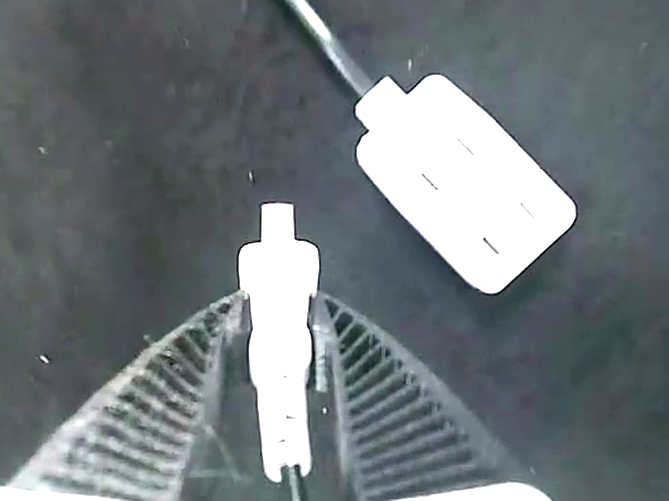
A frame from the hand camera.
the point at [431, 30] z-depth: 165 mm
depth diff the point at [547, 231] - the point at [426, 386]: 44 mm
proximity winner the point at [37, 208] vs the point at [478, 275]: The point at [478, 275]
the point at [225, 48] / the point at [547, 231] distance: 96 mm
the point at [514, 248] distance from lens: 146 mm
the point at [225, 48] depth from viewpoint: 167 mm
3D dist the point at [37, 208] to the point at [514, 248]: 128 mm
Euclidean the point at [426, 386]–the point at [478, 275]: 53 mm
